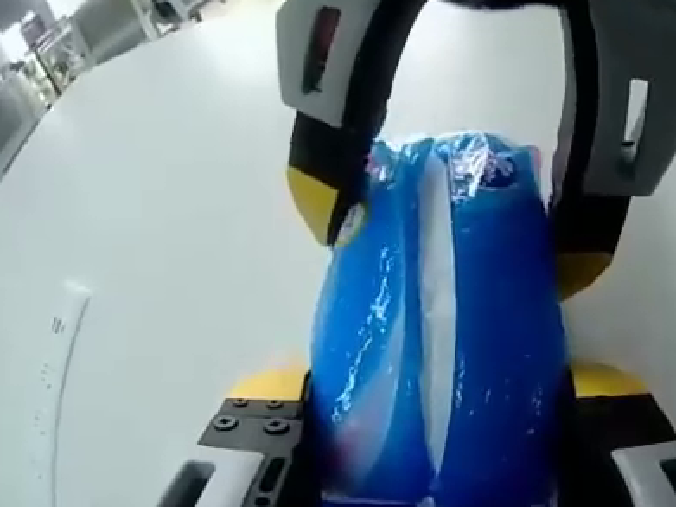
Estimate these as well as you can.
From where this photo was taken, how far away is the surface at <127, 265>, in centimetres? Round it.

around 24 cm

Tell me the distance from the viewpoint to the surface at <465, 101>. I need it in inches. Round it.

around 9 in

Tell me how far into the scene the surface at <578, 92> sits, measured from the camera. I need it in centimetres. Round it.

around 6 cm

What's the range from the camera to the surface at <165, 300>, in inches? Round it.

around 8 in

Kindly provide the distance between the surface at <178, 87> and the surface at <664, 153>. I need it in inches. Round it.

around 17 in

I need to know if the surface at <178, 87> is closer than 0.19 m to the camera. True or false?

false

